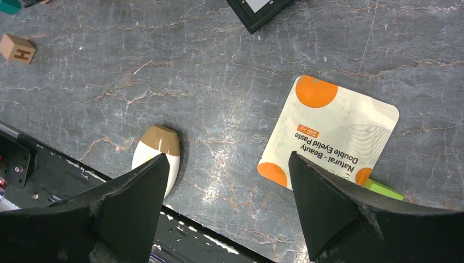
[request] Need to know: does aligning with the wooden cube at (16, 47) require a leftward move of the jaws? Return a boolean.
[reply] true
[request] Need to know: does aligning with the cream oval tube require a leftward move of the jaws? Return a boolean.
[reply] true
